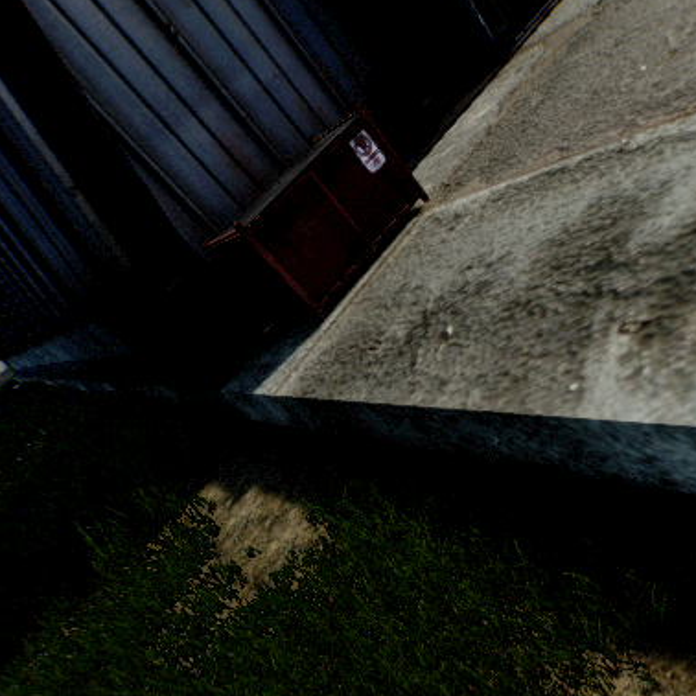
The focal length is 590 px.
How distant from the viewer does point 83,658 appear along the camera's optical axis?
5444mm

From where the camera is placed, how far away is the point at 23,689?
18.5ft

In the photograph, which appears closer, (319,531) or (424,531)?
(424,531)

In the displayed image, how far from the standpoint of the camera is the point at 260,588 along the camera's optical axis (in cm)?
447

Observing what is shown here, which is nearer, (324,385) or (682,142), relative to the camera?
(682,142)

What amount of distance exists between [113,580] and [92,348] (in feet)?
25.6

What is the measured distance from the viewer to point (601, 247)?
343cm

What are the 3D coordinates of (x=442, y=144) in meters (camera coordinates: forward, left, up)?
(8.15, -1.35, 2.78)

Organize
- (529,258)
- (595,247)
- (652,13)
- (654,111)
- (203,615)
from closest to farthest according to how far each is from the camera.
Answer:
(595,247) → (529,258) → (654,111) → (203,615) → (652,13)

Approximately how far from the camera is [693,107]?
391 cm

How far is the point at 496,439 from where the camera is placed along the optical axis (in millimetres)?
3233

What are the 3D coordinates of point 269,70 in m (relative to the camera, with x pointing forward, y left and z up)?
(7.60, 0.91, 3.40)

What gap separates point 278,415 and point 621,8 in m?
6.35

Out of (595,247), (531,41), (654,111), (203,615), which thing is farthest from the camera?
(531,41)

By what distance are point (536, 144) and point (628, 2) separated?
3.12 metres

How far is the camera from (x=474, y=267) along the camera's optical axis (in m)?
4.47

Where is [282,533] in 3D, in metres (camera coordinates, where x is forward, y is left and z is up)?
(4.97, 0.52, -1.56)

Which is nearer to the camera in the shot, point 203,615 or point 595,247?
point 595,247

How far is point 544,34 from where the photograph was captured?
8.97m

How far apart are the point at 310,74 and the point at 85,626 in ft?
22.5

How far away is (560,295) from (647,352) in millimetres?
900

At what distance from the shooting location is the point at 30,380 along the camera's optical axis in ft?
115

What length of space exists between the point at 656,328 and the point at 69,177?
5.59 m
